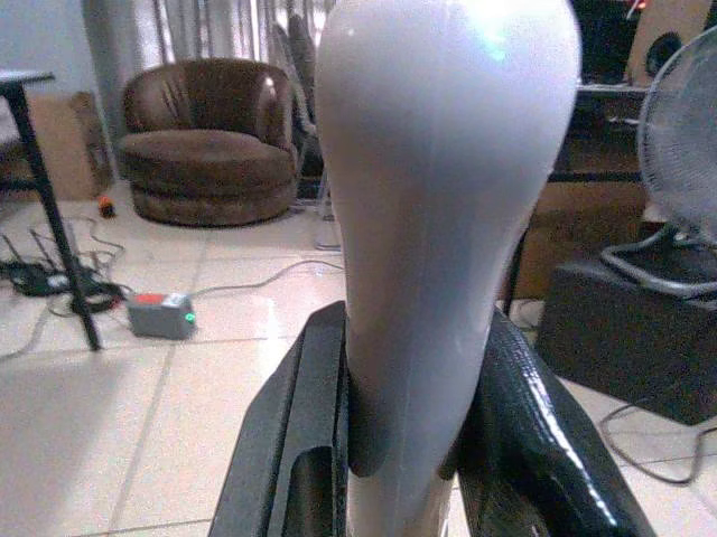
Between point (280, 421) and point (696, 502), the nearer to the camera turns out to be point (280, 421).
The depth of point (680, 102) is 34 inches.
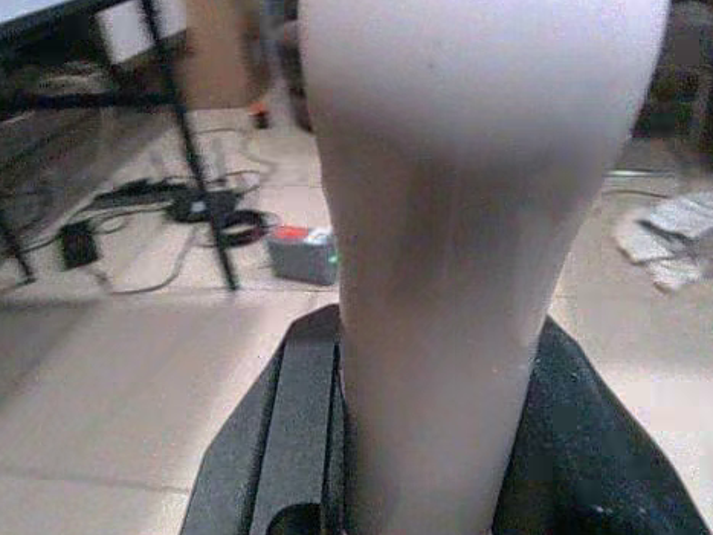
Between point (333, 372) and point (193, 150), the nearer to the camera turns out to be point (333, 372).
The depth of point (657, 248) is 48 inches.
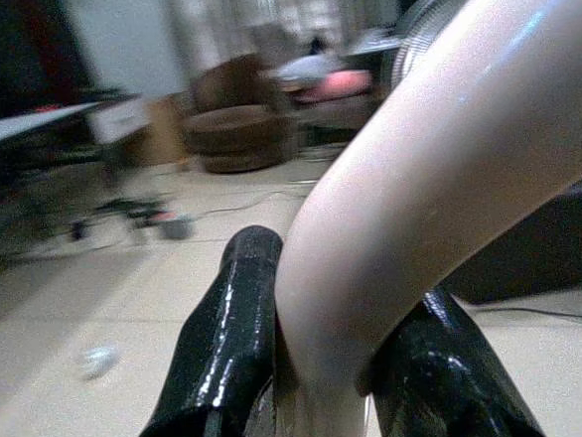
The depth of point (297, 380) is 3 inches.
